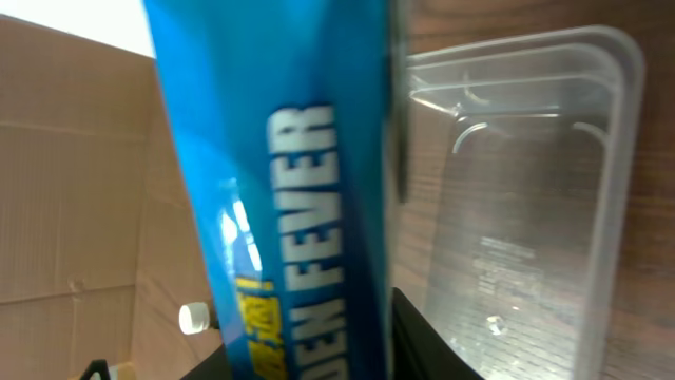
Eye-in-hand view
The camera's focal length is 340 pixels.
1. How far left/right, up/down and in/out from the fingertips is the container at [528, 98] (centimeters)?
right by 13.0 centimeters, up by 3.1 centimeters and forward by 16.3 centimeters
